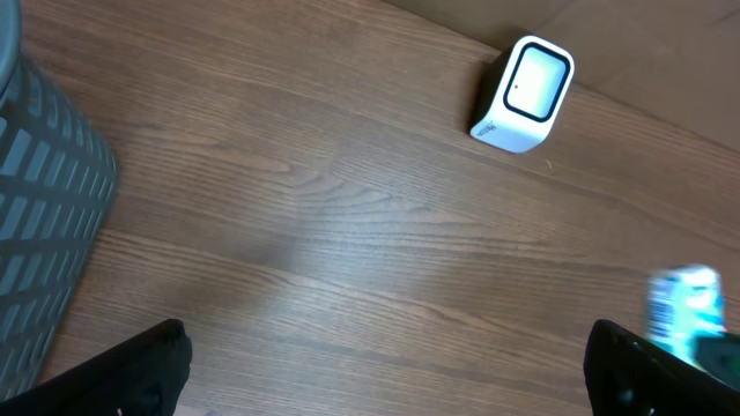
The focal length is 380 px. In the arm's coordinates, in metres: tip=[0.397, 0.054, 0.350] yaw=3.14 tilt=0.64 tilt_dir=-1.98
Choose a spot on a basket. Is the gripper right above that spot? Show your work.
Basket: pixel (41, 244)
Where the gripper would land: (283, 273)
Offset right in the picture ≈ -0.174 m
Offset up in the picture ≈ 0.027 m
Picture right, in the arm's axes = (cos(yaw), sin(yaw)) = (cos(3.14), sin(3.14)) = (-1.000, 0.002)
Picture up, in the arm's axes = (-sin(yaw), cos(yaw)) = (-0.002, -1.000)
Move = offset right * picture right + offset up * picture up = -0.174 * (-1.000, 0.002) + 0.027 * (-0.002, -1.000) = (0.174, -0.027) m
New position = tip + move = (0.397, 0.054) + (0.174, -0.027) = (0.571, 0.027) m
Distance to move = sqrt(0.174^2 + (-0.027)^2) = 0.176 m
Lined up (within 0.02 m)? 0.176 >= 0.02, so no
